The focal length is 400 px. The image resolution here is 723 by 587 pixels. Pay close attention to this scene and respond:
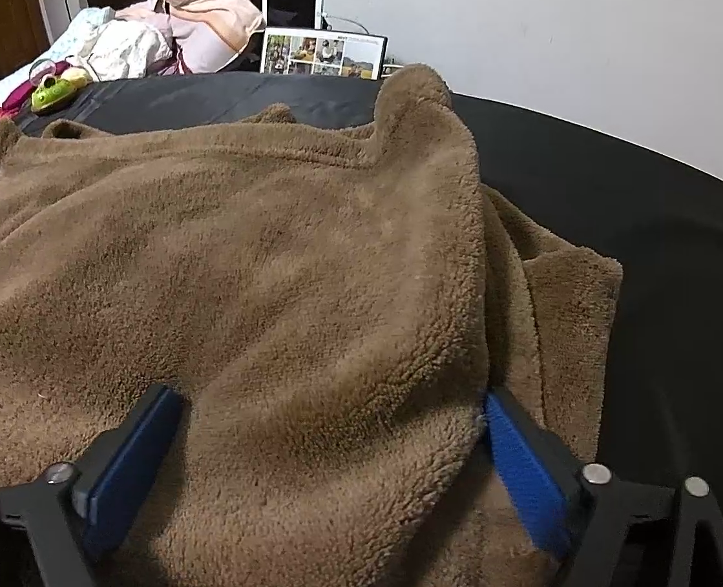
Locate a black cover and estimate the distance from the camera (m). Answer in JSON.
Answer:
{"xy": [645, 212], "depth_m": 0.219}

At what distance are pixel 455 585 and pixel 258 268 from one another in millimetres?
111

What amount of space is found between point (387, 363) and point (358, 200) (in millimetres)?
85

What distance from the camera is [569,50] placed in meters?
0.603

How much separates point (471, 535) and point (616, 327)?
12.5 centimetres

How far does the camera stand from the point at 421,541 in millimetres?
85

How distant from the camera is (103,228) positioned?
0.430 feet

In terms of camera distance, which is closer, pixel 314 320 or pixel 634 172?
pixel 314 320

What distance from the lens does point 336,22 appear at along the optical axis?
2.870 feet

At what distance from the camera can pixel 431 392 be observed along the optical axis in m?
0.096

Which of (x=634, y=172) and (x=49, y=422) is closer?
(x=49, y=422)

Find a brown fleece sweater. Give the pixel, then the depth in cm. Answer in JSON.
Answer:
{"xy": [225, 265], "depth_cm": 12.8}

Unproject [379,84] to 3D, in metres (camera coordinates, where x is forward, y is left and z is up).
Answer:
(0.328, -0.019, 0.189)

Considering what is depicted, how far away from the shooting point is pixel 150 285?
12.0 cm

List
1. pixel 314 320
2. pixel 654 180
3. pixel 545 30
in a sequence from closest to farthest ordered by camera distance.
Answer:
pixel 314 320, pixel 654 180, pixel 545 30

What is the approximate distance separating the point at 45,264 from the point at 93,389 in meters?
0.058

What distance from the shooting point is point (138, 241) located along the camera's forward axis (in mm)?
131

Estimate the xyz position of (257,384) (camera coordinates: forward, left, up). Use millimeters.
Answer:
(103, 28, -25)

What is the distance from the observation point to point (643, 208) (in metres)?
0.222
